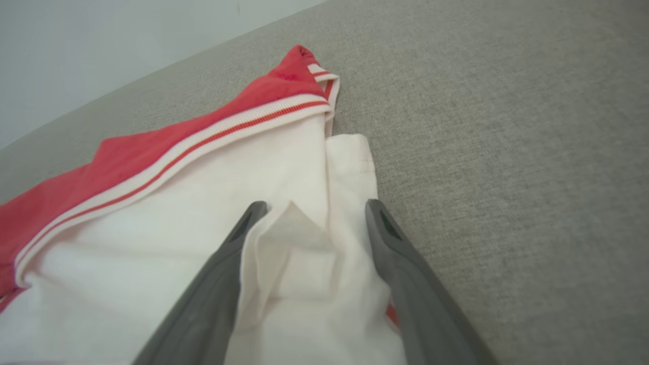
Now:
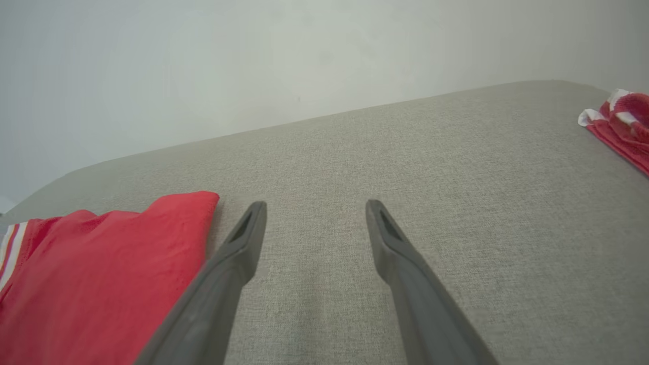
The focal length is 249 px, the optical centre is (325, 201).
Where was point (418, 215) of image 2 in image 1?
[372, 153]
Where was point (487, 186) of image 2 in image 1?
[486, 87]
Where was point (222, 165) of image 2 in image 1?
[123, 117]
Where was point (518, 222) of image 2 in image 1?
[542, 143]
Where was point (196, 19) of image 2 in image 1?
out of view
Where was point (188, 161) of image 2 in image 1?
[90, 120]
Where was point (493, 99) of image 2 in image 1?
out of view
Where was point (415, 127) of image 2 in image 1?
[377, 14]
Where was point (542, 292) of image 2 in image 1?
[590, 277]
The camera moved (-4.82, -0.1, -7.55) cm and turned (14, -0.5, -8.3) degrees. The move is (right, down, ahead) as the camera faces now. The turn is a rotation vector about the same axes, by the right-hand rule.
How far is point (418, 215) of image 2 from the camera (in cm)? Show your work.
Same point in image 1: (372, 153)
Lens distortion: small
Corrected for the turn = (372, 153) rotated by (-14, 0.5, 8.3) degrees = (376, 222)
Disparity in x = 376 - 418 = -42 px
Pixels from centre = 376 - 325 = 51 px
Depth = (focal length * move right - pixels from centre * move ahead) / disparity = (249 * (-4.82) - 51 * (-7.55)) / (-42) = (-1200.18 - (-385.05)) / (-42) = -815.13 / (-42) = 19.4 cm
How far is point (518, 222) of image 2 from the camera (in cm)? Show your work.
Same point in image 1: (542, 143)
Lens distortion: small
Corrected for the turn = (542, 143) rotated by (-14, 0.5, 8.3) degrees = (545, 236)
Disparity in x = 545 - 518 = 27 px
Pixels from centre = 545 - 325 = 220 px
Depth = (focal length * move right - pixels from centre * move ahead) / disparity = (249 * (-4.82) - 220 * (-7.55)) / 27 = (-1200.18 - (-1661)) / 27 = 460.82 / 27 = 17.1 cm
